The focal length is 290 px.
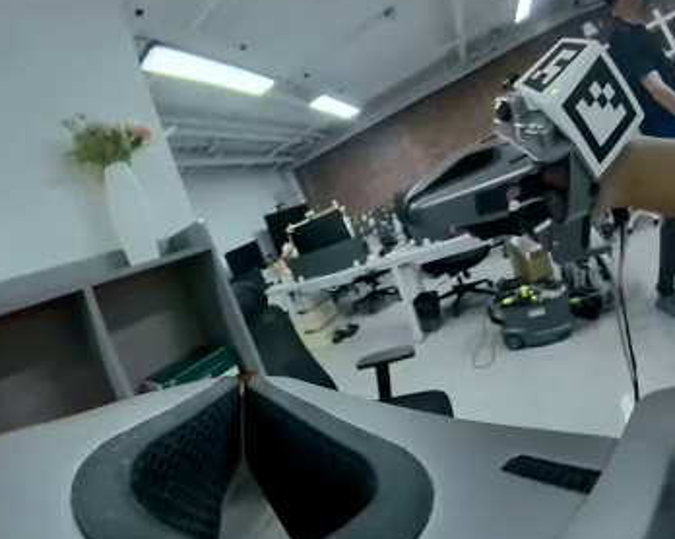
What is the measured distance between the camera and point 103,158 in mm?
412

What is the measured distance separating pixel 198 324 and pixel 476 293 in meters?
3.022

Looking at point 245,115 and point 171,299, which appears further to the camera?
point 245,115

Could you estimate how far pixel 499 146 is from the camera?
0.803 feet

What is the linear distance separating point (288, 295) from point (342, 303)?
1470 mm

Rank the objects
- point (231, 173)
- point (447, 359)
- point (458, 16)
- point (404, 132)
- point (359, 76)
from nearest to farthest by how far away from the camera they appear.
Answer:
point (447, 359), point (458, 16), point (359, 76), point (231, 173), point (404, 132)

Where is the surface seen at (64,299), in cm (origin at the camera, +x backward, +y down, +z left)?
(-29.1, 5.5, 36.8)

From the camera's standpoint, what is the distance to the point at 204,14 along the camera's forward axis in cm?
120.8

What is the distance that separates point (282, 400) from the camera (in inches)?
3.91

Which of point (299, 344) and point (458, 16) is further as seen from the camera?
point (458, 16)

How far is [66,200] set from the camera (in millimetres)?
382

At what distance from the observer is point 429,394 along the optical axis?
120.6cm

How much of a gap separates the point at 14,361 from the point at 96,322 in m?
0.180

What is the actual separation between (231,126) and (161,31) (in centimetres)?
166.5

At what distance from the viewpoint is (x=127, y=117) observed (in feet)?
1.727

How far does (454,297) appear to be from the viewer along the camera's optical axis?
10.484ft

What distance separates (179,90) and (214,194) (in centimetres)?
178.3

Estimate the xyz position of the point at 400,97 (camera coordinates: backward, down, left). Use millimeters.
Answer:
(-4482, -2707, -1165)

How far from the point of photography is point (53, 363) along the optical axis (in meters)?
0.324

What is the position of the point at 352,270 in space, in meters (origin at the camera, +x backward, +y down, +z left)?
(-2.681, 0.009, -0.130)

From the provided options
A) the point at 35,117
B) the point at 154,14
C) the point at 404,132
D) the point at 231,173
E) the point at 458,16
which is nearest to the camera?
the point at 35,117

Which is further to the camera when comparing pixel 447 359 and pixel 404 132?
pixel 404 132

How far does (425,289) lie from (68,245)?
124.35 inches
